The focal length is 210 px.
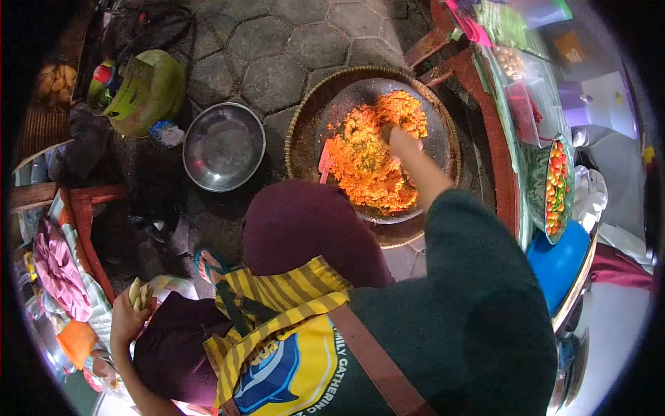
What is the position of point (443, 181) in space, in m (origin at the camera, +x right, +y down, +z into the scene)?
(0.220, -0.059, 0.394)

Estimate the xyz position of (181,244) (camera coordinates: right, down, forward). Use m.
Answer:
(-0.506, 0.111, 0.557)

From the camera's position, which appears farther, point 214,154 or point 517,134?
point 214,154

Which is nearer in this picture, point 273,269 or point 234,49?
point 273,269

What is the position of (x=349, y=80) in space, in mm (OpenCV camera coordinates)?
(41, -387, 550)

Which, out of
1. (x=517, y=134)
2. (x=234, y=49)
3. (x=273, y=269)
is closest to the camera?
(x=273, y=269)

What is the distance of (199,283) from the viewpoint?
1.937 feet

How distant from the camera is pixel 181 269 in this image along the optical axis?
0.573 meters

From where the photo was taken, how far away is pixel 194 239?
563mm

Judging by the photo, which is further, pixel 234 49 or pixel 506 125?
pixel 234 49

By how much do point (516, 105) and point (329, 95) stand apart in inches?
20.12

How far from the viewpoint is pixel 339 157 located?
21.49 inches

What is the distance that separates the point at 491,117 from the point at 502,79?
109mm

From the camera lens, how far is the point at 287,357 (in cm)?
18.3

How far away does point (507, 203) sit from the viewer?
417 mm

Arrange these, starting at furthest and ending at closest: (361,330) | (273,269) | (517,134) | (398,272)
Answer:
(398,272) → (517,134) → (273,269) → (361,330)

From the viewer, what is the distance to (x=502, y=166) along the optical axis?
0.404 m

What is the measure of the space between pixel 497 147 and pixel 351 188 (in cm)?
40.8

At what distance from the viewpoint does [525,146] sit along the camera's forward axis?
36.2 cm

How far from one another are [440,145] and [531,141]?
0.962 feet

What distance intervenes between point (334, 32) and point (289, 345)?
82.3 cm

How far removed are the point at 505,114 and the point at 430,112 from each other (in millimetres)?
245

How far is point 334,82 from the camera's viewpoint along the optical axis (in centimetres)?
53.7
